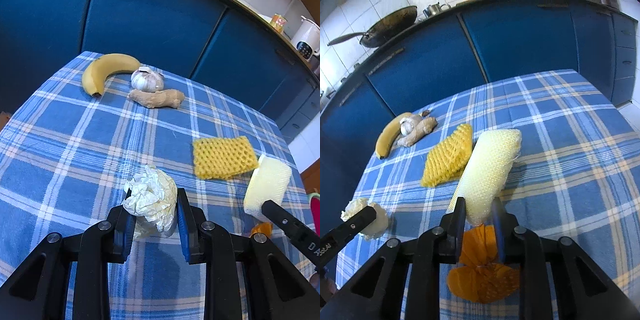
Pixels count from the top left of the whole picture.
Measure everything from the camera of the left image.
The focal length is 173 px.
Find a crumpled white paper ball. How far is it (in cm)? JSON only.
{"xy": [151, 201], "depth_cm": 9.4}
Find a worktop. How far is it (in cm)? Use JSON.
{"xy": [56, 136], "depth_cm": 17.2}
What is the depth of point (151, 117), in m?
0.243
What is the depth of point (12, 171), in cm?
12.6
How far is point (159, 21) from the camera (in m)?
0.390
